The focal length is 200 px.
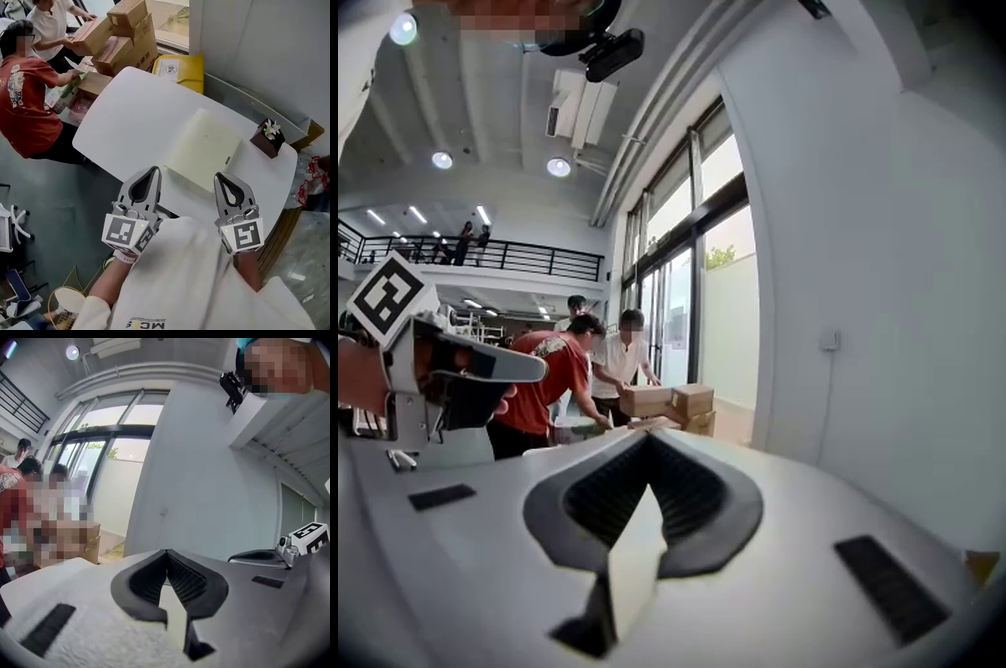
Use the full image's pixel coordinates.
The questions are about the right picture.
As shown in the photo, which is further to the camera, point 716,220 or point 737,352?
point 716,220

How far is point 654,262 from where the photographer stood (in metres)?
2.97

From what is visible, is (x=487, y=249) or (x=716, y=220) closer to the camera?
(x=716, y=220)

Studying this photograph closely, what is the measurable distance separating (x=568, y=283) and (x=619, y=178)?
113.71 inches

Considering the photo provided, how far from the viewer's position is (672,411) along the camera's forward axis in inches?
57.71

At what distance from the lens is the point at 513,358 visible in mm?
129

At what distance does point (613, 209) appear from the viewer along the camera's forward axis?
15.129 feet

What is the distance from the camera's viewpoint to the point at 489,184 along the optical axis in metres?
3.38

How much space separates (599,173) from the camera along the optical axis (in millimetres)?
3718

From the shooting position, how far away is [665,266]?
9.025 ft

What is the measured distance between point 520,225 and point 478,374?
249.17 inches

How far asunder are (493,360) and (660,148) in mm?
4115

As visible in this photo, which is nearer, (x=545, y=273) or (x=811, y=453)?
(x=811, y=453)

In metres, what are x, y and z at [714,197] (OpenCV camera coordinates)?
(0.459, -1.371, 1.765)

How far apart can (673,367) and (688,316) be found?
64.0cm

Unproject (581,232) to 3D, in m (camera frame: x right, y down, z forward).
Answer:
(-2.558, -2.947, 4.936)

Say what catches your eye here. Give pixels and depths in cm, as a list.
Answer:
- balcony railing [472,255]: 348.1 cm

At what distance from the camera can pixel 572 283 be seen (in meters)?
4.75
